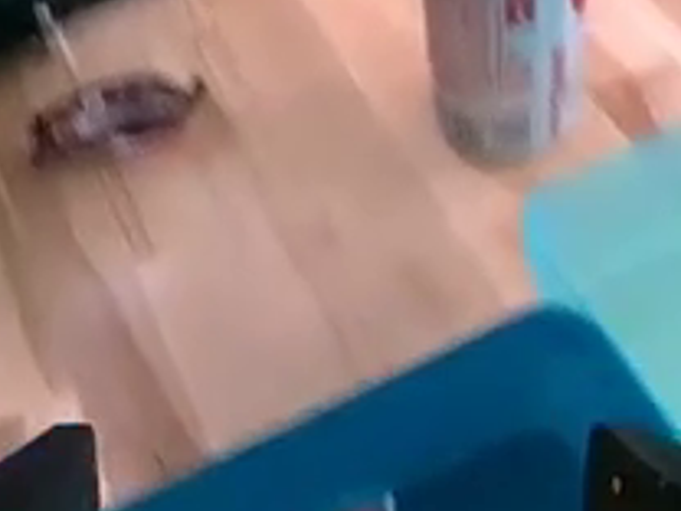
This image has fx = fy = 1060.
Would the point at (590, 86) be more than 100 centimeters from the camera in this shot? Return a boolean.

False

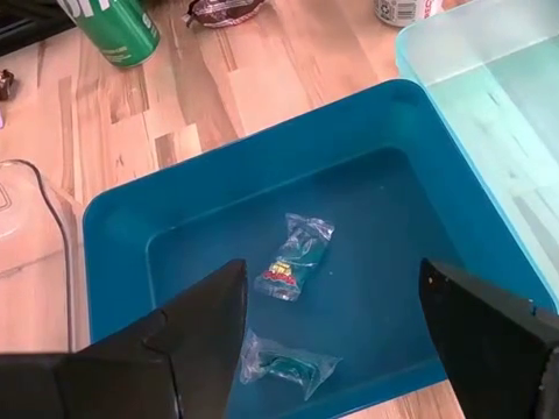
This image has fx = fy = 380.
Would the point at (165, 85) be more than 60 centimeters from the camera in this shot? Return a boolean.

False

